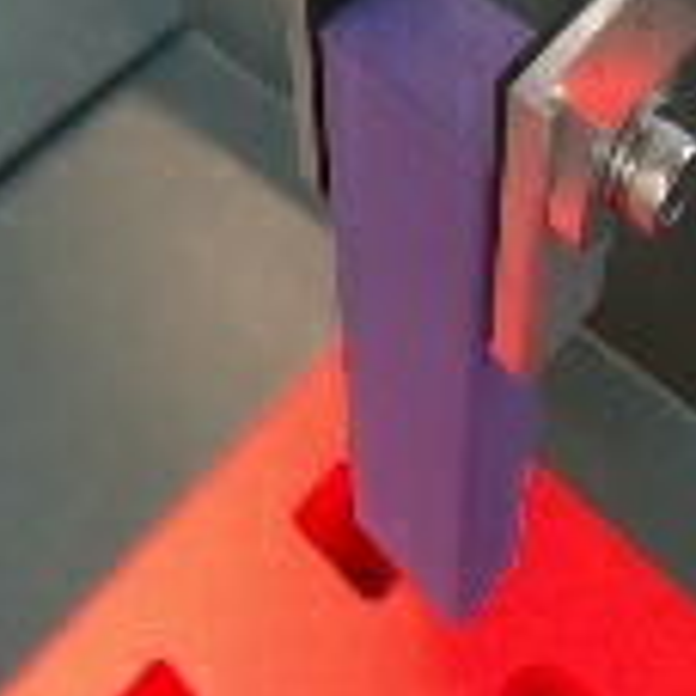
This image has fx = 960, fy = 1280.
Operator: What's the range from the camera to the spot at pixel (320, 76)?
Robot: around 0.137 meters
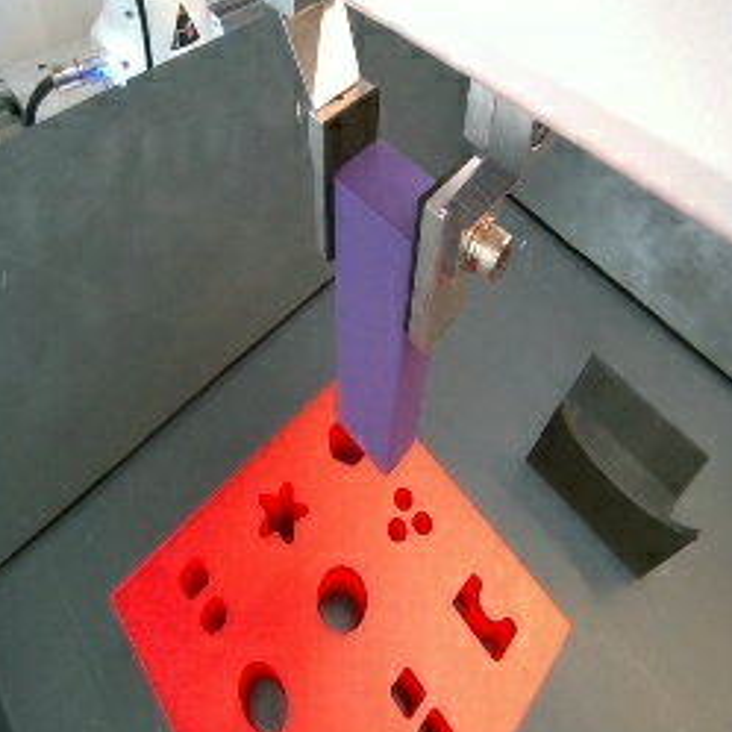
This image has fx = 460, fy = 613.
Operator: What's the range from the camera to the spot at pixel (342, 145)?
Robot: around 0.136 meters
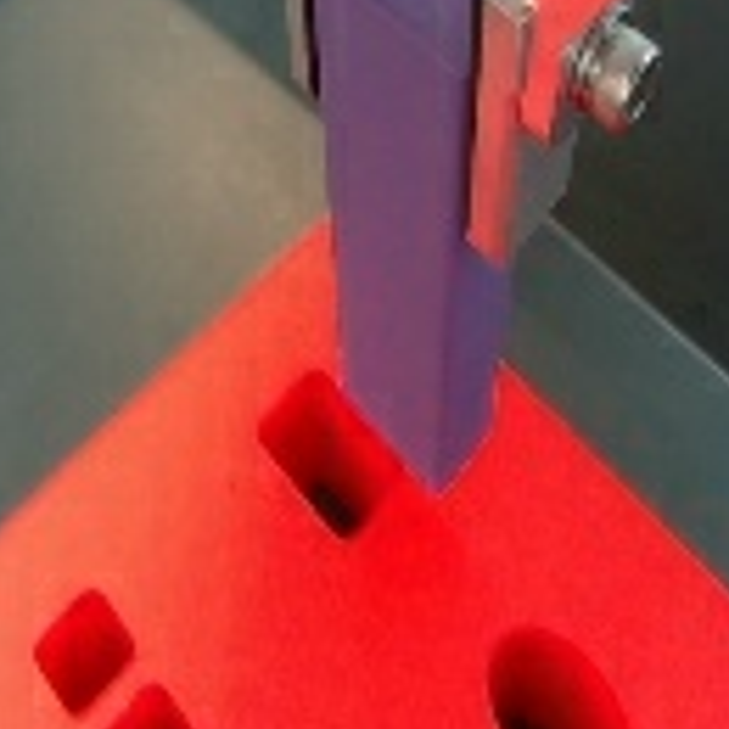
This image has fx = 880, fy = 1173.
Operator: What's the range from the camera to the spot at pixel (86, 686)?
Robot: around 0.224 meters
